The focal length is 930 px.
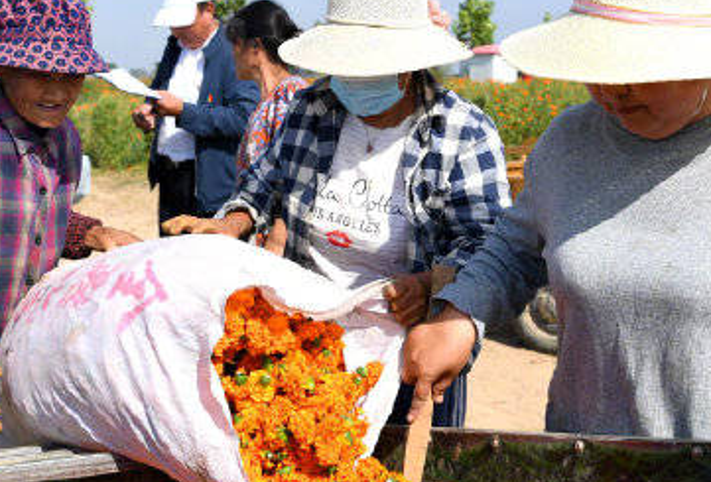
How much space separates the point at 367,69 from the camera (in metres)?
2.26

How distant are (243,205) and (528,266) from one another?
997mm

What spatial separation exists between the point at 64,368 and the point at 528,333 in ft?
15.9

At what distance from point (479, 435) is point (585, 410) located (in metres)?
0.24

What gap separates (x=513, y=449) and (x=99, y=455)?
86cm

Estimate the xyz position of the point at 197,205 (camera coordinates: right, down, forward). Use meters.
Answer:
(-0.82, -0.19, 4.88)

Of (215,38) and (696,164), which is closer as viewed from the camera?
(696,164)

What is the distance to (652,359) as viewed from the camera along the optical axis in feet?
5.56

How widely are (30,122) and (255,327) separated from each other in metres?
0.84

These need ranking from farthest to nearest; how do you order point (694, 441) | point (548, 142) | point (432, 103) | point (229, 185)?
point (229, 185) > point (432, 103) > point (548, 142) > point (694, 441)

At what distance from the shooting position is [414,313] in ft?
7.03

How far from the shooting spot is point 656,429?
174 centimetres

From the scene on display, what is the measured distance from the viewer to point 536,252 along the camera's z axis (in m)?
2.00

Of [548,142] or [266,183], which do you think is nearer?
[548,142]

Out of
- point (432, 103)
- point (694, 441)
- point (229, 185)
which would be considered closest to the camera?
point (694, 441)

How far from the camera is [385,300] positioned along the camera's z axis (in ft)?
7.01

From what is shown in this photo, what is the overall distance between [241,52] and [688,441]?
2.93 metres

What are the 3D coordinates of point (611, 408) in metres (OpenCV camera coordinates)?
(0.50, 0.32, 1.81)

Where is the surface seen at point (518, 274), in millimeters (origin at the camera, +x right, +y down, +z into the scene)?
(355, 72, 2021)

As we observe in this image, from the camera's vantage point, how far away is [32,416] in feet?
6.67

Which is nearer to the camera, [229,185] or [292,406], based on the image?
[292,406]

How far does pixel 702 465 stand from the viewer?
1.63 metres

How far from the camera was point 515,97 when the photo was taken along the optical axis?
15.6 m
